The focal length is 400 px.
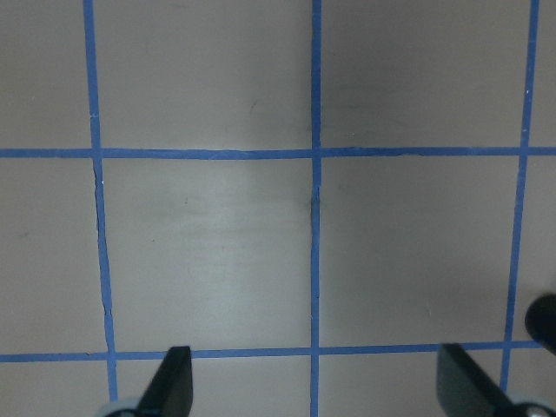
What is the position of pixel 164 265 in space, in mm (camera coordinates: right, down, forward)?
(-135, 66, 463)

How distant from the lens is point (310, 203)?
46.1 cm

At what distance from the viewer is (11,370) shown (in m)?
0.473

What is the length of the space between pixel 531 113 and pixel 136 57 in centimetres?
44.4

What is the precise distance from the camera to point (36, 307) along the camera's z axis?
463 millimetres

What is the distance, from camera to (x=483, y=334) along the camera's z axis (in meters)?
0.495

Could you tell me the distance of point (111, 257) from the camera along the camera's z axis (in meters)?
0.459

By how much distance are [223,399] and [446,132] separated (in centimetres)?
41.2

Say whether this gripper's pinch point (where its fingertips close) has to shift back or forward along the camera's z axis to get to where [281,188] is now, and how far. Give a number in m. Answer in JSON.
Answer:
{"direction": "forward", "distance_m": 0.296}

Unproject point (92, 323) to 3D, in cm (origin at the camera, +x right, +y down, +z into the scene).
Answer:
(-22.1, 13.5, 46.9)

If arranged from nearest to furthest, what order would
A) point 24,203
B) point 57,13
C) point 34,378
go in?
point 57,13 < point 24,203 < point 34,378

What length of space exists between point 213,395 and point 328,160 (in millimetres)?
316

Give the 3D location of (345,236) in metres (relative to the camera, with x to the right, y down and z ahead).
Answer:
(0.074, 0.034, 0.468)

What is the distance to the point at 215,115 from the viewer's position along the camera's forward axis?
0.441 metres

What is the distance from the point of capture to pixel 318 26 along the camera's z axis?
433 mm

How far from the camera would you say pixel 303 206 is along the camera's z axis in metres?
0.461

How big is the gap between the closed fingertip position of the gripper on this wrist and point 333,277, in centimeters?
31.9

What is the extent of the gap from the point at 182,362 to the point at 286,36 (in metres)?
0.383

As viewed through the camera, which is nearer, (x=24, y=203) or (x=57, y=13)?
(x=57, y=13)

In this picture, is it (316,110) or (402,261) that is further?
(402,261)

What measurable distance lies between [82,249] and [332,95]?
330mm

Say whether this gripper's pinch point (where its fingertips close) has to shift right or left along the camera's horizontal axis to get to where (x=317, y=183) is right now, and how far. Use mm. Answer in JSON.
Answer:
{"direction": "right", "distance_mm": 29}

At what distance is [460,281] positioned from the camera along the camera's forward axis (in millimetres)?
483

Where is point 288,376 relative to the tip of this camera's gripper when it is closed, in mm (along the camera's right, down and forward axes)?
(-3, 148, 330)

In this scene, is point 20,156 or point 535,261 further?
point 535,261

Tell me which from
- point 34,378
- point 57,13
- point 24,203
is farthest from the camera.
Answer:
point 34,378

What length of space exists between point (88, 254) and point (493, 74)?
0.501 m
